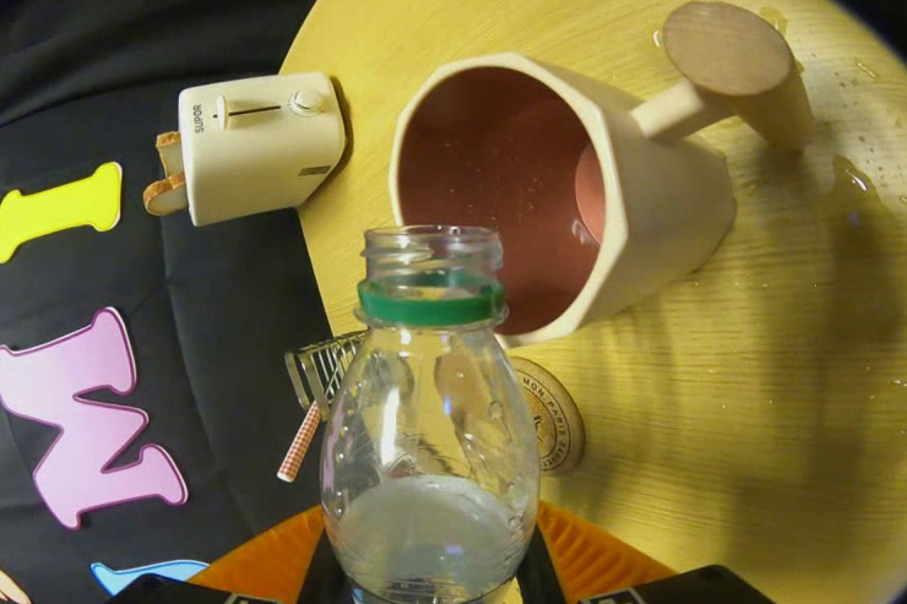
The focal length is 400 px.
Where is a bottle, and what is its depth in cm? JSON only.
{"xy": [428, 446], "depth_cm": 8.7}
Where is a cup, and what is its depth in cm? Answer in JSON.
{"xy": [537, 156], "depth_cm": 14.4}
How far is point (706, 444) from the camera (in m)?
0.16
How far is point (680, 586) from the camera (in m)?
0.07
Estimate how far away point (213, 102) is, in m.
0.26
